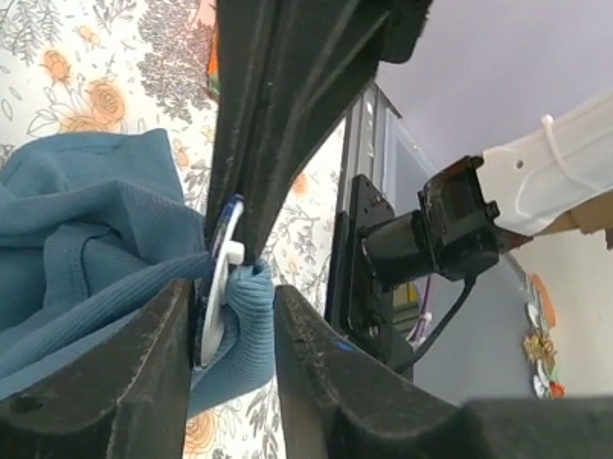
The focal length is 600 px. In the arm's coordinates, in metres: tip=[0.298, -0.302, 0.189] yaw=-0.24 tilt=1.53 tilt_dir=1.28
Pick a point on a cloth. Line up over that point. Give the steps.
Cloth: pixel (31, 261)
Where the gripper would land: (230, 295)
Offset right in the picture ~ 0.010 m, after correcting for the viewing angle (in raw pixels, the point is left of the landing spot)
Offset up in the picture ~ 0.076 m
Picture right, in the arm's axes = (cos(yaw), sin(yaw)) = (cos(-0.24), sin(-0.24)) = (0.971, -0.238)
Picture up, in the arm's axes = (-sin(yaw), cos(yaw)) = (0.238, 0.971)
Move = offset right * picture right + offset up * picture up = 0.010 * (0.971, -0.238) + 0.076 * (0.238, 0.971) = (0.028, 0.071) m
Target = tip + move = (0.298, -0.302) + (0.028, 0.071) = (0.326, -0.231) m
Length of the move = sqrt(0.028**2 + 0.071**2) = 0.076 m
Lined up before moving (within 0.02 m)? 0.076 >= 0.02, so no
